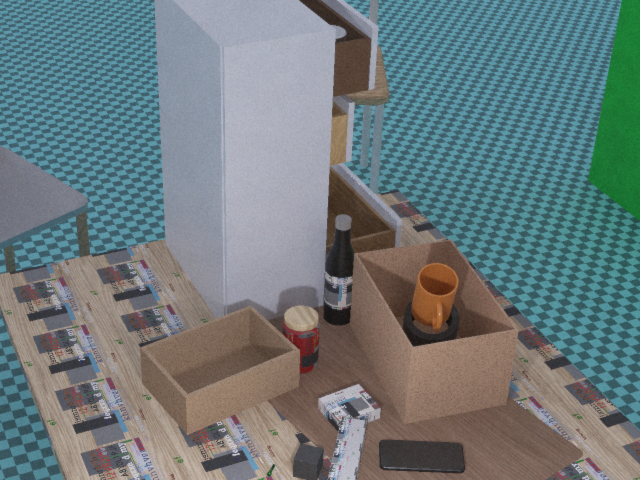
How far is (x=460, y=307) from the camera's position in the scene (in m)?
2.212

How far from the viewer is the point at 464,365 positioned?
198.9cm

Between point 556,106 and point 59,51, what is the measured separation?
6.746 feet

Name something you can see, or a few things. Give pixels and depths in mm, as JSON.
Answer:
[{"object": "phone", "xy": [421, 456], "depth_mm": 1942}, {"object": "bottle", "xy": [339, 275], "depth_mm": 2190}]

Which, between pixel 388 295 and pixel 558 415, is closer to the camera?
pixel 558 415

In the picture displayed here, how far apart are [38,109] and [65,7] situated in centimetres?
102.9

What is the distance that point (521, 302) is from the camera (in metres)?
3.372

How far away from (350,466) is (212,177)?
0.591 m

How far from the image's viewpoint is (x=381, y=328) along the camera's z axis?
6.793ft

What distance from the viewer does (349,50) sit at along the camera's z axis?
2056mm

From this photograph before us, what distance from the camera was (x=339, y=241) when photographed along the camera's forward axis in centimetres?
216.6

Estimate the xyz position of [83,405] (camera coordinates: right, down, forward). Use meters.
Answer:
(-0.422, 0.296, 2.034)

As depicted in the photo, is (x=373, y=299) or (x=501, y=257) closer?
(x=373, y=299)

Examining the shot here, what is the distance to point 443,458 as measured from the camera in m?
1.940

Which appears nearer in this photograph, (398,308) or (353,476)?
(353,476)

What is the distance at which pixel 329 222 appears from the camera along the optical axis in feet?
8.333

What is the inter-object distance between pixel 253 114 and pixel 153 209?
1.794 m

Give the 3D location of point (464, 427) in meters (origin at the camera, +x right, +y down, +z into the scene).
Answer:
(0.256, 0.332, 2.020)
